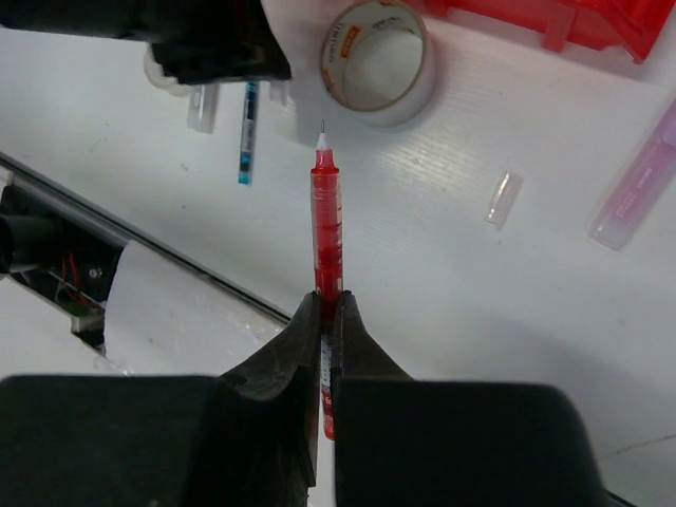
Could you estimate how far the spot at pixel (609, 451) is from the camera (centimeters)? Format: JSON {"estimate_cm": 30.3}
From the camera's point of view, how much farther is the spot at pixel (93, 267) than the spot at pixel (301, 279) (centimeters)? Format: JSON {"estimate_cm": 8.2}
Guess how far the spot at pixel (232, 354) is from the lens. Report lengths in centimeters. Format: JSON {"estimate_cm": 40.7}
